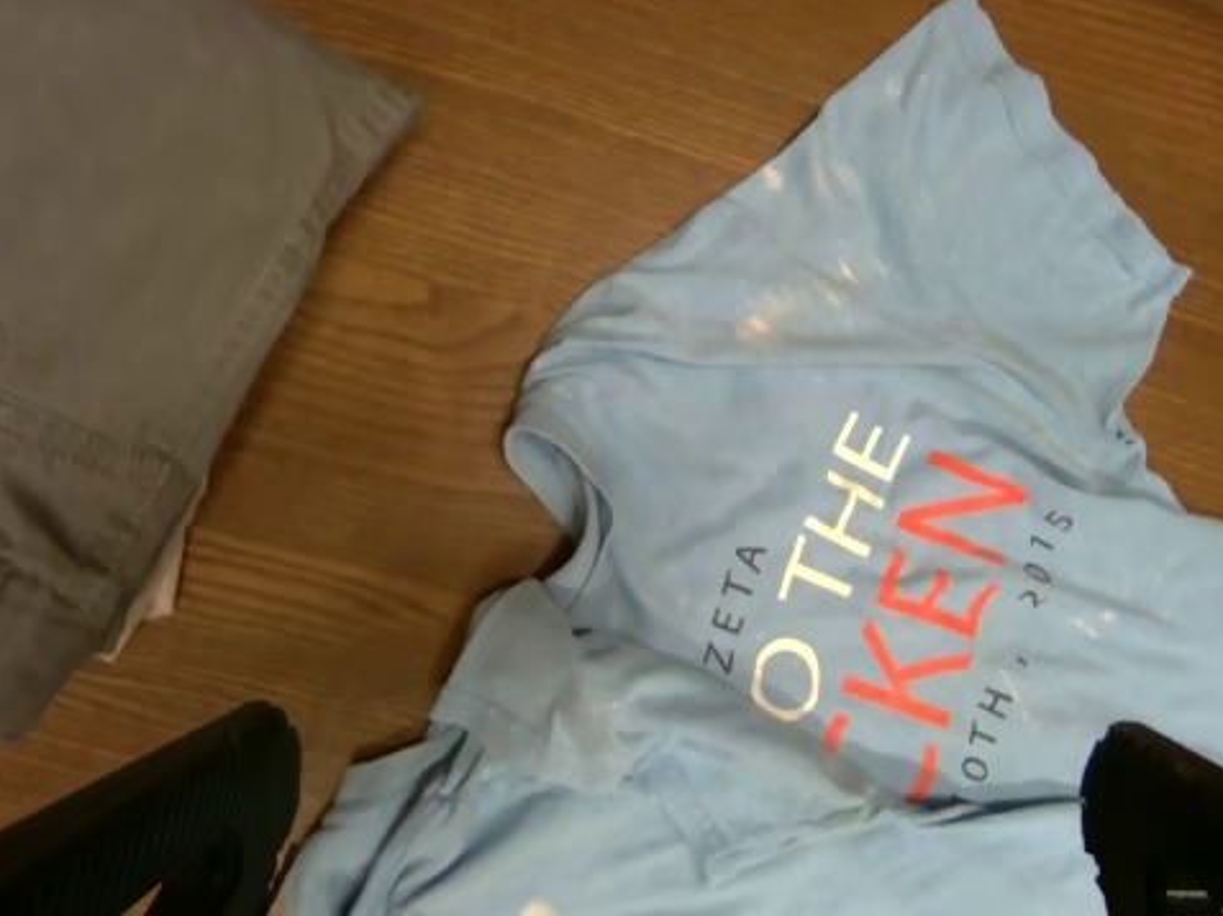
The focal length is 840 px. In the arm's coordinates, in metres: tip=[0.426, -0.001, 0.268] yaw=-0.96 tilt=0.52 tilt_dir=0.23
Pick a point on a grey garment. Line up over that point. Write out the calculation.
Grey garment: at (134, 142)
Spot straight below the gripper: (565, 548)
Gap right in the image ≈ -0.144 m
Gap up in the image ≈ 0.136 m
Image right, in the arm's axes = (cos(yaw), sin(yaw)) = (cos(-0.96), sin(-0.96)) = (0.574, -0.819)
Image up, in the arm's axes = (-sin(yaw), cos(yaw)) = (0.819, 0.574)
Move = gap right · image right + gap up · image up = -0.144 · (0.574, -0.819) + 0.136 · (0.819, 0.574) = (0.029, 0.196) m
Target = tip + move = (0.426, -0.001) + (0.029, 0.196) = (0.455, 0.195) m
Length of the move = √(0.029² + 0.196²) = 0.198 m
Lined up before moving (within 0.02 m)? 0.198 ≥ 0.02, so no
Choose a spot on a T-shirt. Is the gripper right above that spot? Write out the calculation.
T-shirt: at (829, 450)
Spot straight below the gripper: (565, 548)
Gap right in the image ≈ 0.118 m
Gap up in the image ≈ 0.045 m
Image right, in the arm's axes = (cos(yaw), sin(yaw)) = (cos(-0.96), sin(-0.96)) = (0.574, -0.819)
Image up, in the arm's axes = (-sin(yaw), cos(yaw)) = (0.819, 0.574)
Move = gap right · image right + gap up · image up = 0.118 · (0.574, -0.819) + 0.045 · (0.819, 0.574) = (0.105, -0.071) m
Target = tip + move = (0.426, -0.001) + (0.105, -0.071) = (0.531, -0.072) m
Length of the move = √(0.105² + (-0.071)²) = 0.127 m
Lined up (within 0.02 m)? 0.127 ≥ 0.02, so no
